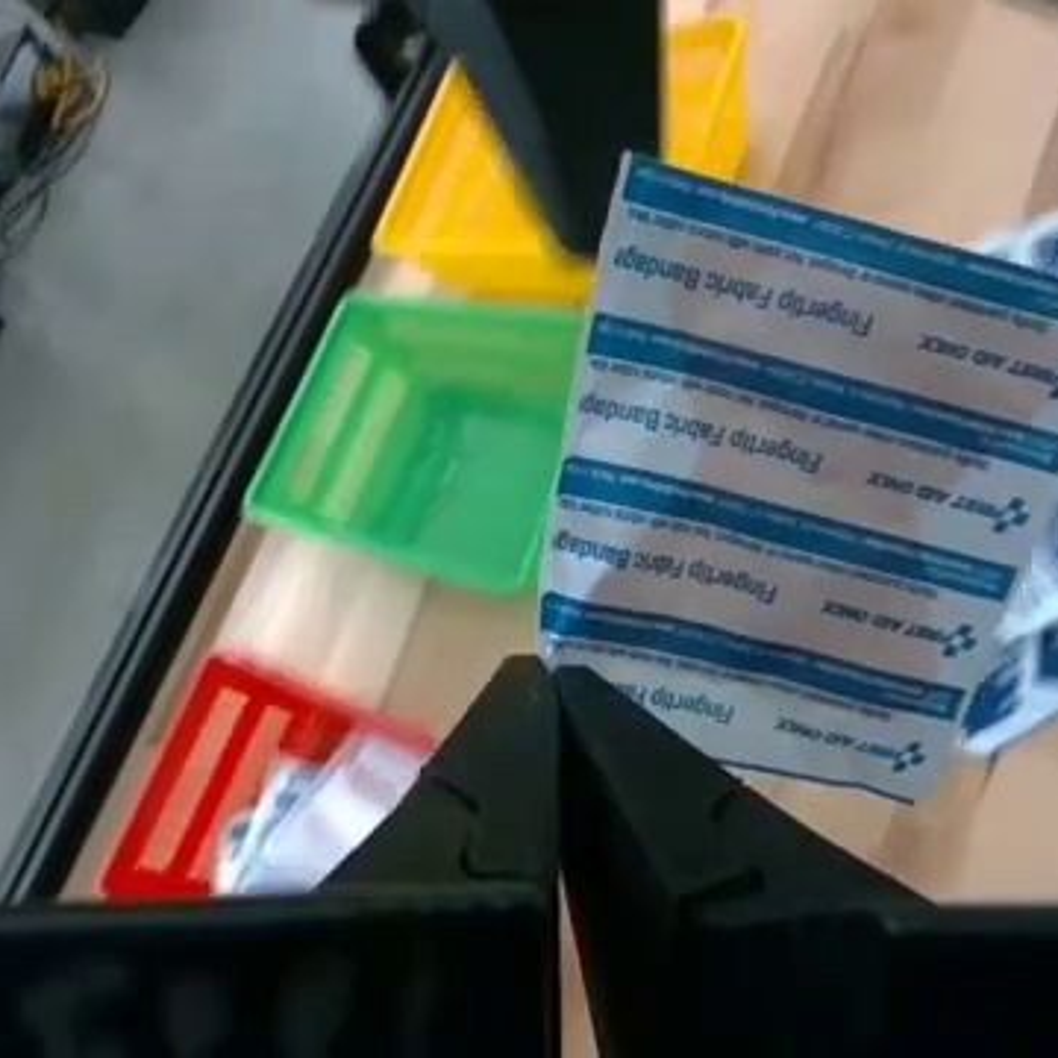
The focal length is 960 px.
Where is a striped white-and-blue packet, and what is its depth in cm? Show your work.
Location: (841, 383)
Opposite edges: (569, 427), (1027, 557)
Span in pixels = sqrt((1027 - 569)^2 + (557 - 427)^2) = 476 px
True span: about 5.6 cm
Distance from the camera = focal length * true span / span in pixels = 960 * 5.6 / 476 = 11.3 cm
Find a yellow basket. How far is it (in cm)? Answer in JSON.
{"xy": [471, 260], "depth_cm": 41.4}
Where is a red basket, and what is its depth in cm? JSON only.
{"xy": [254, 718], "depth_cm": 40.9}
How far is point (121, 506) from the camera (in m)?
2.002
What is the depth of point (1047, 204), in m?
0.349
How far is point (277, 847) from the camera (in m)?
0.365
